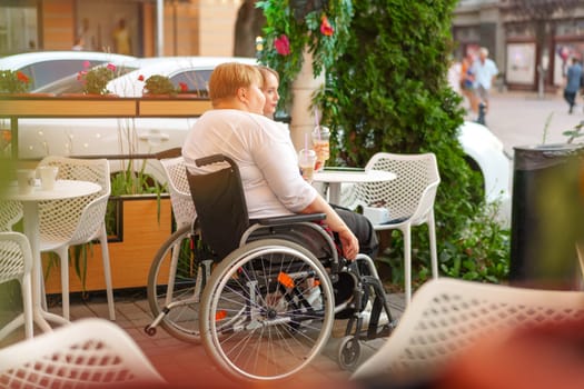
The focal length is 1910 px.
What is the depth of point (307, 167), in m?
8.453
